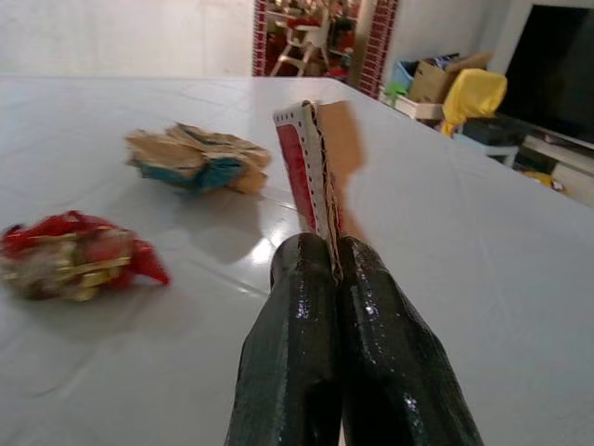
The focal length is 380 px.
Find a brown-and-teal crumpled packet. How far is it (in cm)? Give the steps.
Position in the image: (196, 158)
Edge pixels: (126, 143), (266, 175)
Size in the image = sqrt((266 - 126)^2 + (175 - 143)^2) = 144 px
Actual size ≈ 11.8 cm
Distance = focal length * actual size / size in the image = 380 * 11.8 / 144 = 31.1 cm
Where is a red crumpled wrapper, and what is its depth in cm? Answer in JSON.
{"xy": [72, 262], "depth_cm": 20.5}
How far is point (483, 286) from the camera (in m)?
0.269
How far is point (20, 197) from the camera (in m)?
0.302
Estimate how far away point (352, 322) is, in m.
0.067
